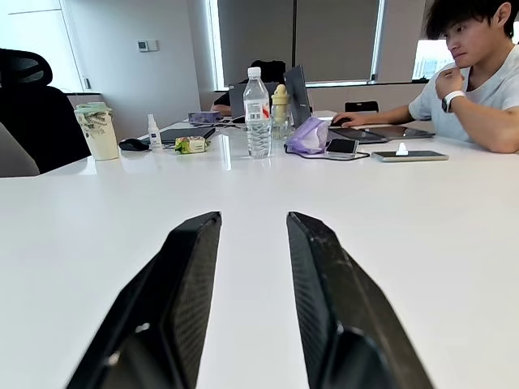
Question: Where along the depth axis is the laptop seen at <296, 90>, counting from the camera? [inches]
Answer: 34.1

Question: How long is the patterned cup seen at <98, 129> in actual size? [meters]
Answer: 0.149

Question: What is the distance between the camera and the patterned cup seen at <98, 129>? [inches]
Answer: 26.1

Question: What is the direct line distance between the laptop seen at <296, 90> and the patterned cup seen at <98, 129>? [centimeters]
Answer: 63.0

